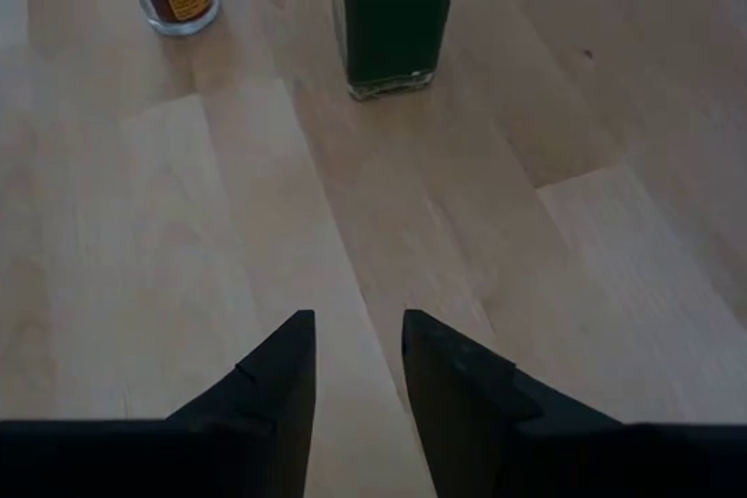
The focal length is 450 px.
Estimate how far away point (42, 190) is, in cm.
21.4
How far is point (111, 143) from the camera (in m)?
0.221
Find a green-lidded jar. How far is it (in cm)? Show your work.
Pixel: (390, 29)
Opposite edges: (340, 49), (439, 49)
Size in pixels = 439 − 340 = 99 px
Real size ≈ 4.4 cm
Depth = focal length × real size ÷ size in pixels = 450 × 4.4 ÷ 99 = 20.0 cm
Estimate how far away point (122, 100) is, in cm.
23.1
